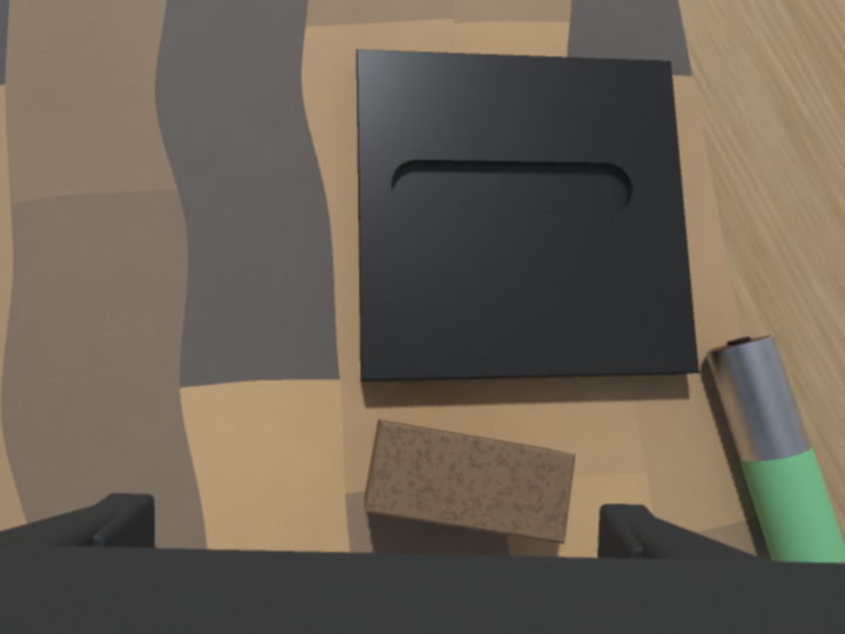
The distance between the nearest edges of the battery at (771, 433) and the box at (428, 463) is 2.3 inches.
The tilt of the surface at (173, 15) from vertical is 90 deg.
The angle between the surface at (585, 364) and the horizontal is 0 deg.
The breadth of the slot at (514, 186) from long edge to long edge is 0.7 inches.
